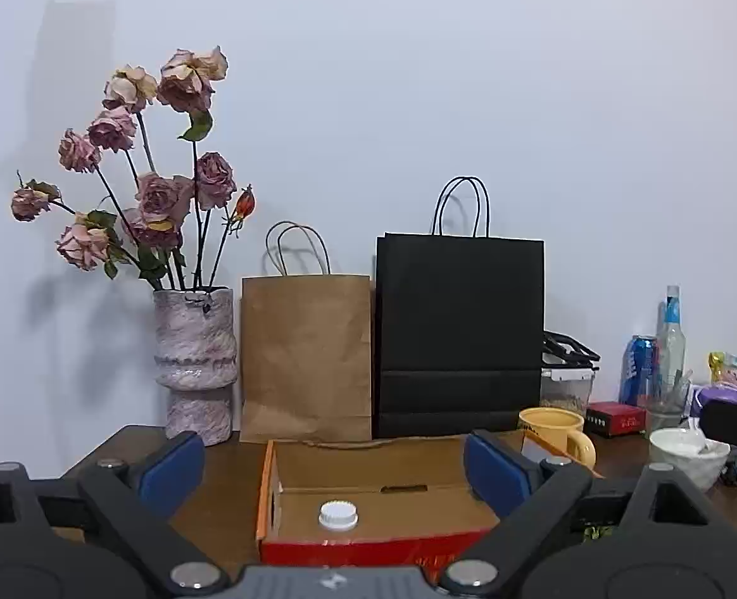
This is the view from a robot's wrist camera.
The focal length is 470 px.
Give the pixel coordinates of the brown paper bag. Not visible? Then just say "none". 307,358
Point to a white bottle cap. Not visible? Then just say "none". 337,514
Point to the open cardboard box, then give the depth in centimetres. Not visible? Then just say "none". 389,465, 55cm
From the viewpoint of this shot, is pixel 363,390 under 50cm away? No.
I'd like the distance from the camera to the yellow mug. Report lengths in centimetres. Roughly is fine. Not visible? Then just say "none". 57cm.
